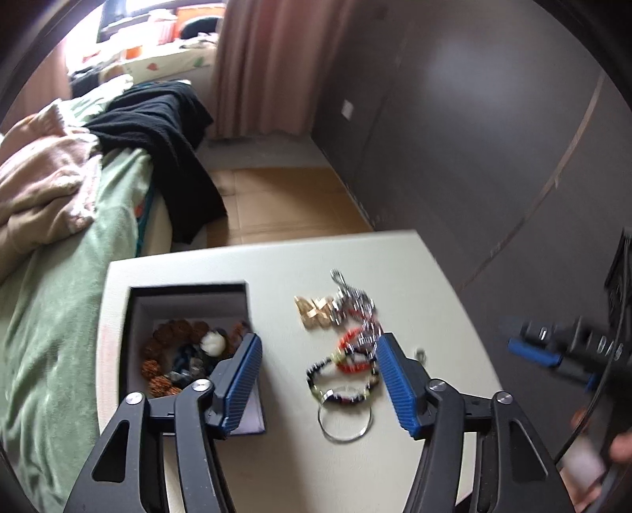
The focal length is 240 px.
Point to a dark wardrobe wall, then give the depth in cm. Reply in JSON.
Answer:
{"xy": [474, 138], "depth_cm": 49.3}

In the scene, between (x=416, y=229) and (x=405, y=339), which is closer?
(x=405, y=339)

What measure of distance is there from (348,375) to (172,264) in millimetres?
221

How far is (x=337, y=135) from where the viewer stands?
118.1 cm

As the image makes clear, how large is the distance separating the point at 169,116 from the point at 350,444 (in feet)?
2.777

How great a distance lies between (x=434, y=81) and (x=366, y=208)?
638 millimetres

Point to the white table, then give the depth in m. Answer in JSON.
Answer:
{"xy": [415, 276], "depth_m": 0.304}

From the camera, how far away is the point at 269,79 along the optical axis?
1.021 m

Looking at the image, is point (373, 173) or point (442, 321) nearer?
point (442, 321)

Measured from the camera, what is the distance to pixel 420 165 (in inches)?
28.02

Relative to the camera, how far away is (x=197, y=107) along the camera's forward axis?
2.486 ft

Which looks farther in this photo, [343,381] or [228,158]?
[228,158]

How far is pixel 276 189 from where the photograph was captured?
3.530 feet

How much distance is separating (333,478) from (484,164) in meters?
0.721

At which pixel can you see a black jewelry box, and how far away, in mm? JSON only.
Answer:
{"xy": [190, 312], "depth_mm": 196}

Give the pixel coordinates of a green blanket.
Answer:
(51,316)

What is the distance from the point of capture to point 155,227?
1.606ft

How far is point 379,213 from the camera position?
97.3 cm

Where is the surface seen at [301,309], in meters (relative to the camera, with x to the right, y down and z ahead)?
(-0.016, 0.034, 0.237)

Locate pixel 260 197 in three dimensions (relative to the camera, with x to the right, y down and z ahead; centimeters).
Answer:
(-25.6, -34.2, 101.9)

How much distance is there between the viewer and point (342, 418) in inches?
7.36

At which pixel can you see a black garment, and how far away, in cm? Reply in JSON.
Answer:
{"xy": [166, 134], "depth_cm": 45.0}
